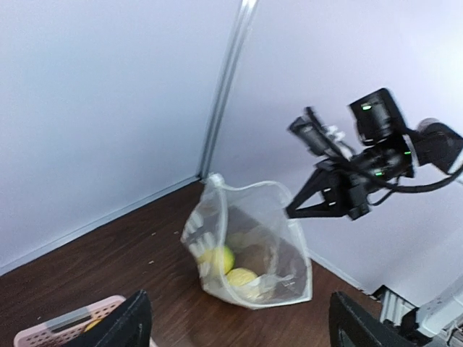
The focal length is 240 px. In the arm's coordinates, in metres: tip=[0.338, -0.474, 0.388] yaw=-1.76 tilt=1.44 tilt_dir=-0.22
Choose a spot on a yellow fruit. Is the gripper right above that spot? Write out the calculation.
Yellow fruit: pixel (214, 256)
Going straight down, the gripper lands: below the image
Offset right in the image ≈ 0.008 m
Offset up in the image ≈ 0.165 m
Image right, in the arm's axes = (cos(yaw), sin(yaw)) = (cos(-1.76), sin(-1.76)) = (-0.188, -0.982)
Image up, in the arm's axes = (-sin(yaw), cos(yaw)) = (0.982, -0.188)
Move = offset right * image right + offset up * image up = 0.008 * (-0.188, -0.982) + 0.165 * (0.982, -0.188) = (0.161, -0.039) m
New position = tip + move = (0.338, -0.474) + (0.161, -0.039) = (0.499, -0.513) m
Distance to move = sqrt(0.161^2 + (-0.039)^2) = 0.166 m
Lined up (within 0.02 m)? 0.166 >= 0.02, so no
